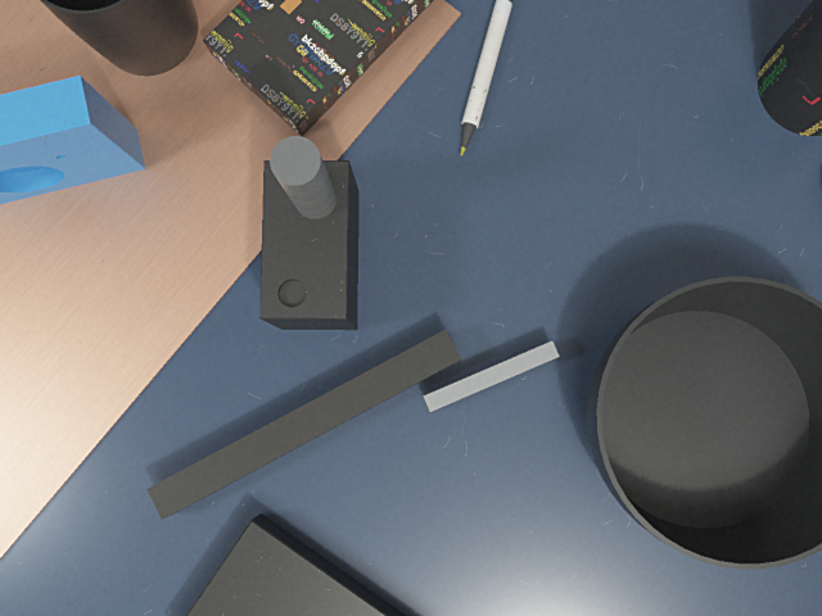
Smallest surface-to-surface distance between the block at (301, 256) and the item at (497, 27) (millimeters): 58 mm
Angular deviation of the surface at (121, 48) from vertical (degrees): 3°
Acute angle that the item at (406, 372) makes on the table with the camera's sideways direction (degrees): 28°
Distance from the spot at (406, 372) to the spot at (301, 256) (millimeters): 83 mm
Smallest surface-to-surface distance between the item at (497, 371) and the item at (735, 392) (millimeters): 19 mm
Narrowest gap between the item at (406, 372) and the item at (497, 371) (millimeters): 7 mm
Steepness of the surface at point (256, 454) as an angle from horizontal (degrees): 0°
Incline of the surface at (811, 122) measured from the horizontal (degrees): 87°
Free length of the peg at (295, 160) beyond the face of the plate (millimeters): 62 mm
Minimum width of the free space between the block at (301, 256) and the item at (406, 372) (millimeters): 23 mm
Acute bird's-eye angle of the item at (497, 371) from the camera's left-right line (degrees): 23°
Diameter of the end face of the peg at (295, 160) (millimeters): 20 mm
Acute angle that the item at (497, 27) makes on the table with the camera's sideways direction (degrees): 74°
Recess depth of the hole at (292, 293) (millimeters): 3 mm
